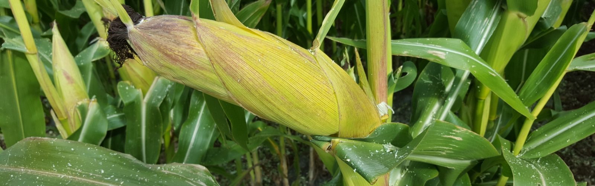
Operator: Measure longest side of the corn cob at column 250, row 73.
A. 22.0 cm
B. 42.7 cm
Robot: A
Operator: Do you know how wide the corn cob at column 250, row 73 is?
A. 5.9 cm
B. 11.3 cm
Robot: A
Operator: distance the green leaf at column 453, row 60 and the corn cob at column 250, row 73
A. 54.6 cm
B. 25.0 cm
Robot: B
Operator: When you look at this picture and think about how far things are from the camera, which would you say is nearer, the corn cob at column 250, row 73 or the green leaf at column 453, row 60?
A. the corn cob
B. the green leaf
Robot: A
